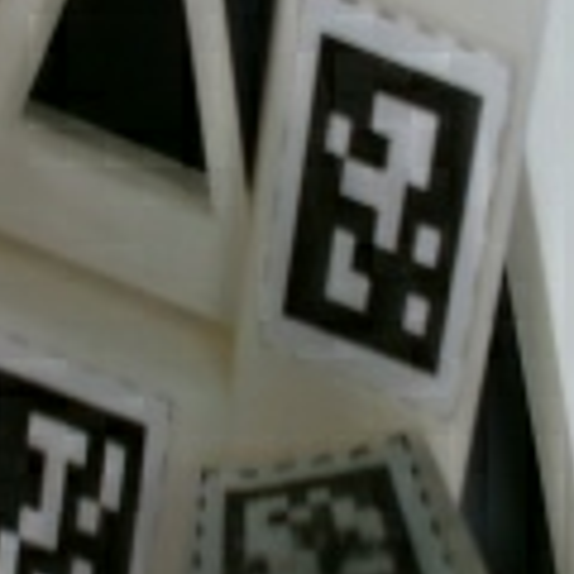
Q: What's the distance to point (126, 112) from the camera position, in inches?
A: 7.4 inches.
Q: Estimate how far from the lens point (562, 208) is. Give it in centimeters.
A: 16.9 centimeters.
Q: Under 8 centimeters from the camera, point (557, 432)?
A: No.
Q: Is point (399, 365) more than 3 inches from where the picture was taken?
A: Yes.
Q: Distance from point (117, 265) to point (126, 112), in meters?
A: 0.092 meters.
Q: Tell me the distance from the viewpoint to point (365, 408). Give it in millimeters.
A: 97 millimeters.
